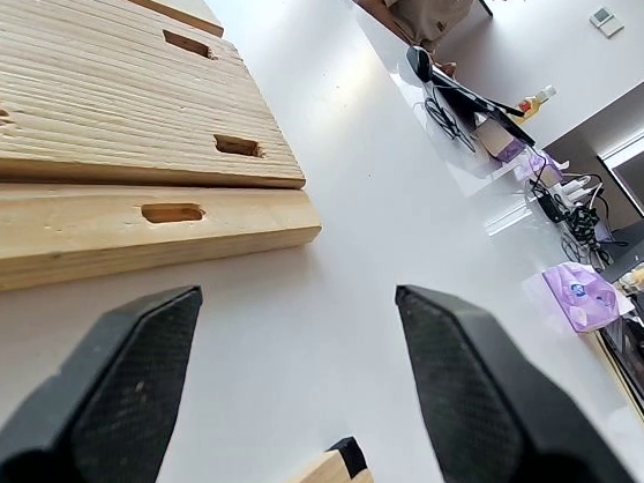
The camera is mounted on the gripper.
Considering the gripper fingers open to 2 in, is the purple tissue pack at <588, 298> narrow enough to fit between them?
no

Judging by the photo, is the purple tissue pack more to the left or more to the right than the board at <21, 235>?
right

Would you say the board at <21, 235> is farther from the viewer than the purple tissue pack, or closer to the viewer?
closer

